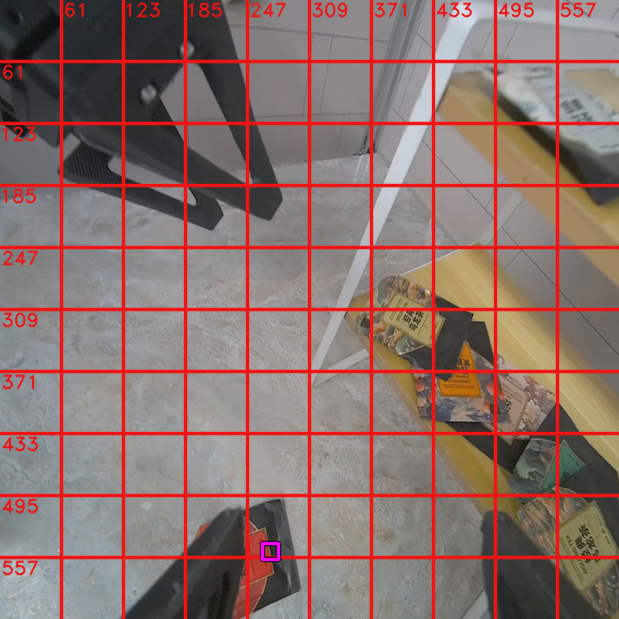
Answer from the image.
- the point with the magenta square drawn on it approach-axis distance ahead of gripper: 14.5 centimeters
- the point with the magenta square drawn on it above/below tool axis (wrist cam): down by 23.8 centimeters
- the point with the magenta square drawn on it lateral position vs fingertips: left by 8.8 centimeters
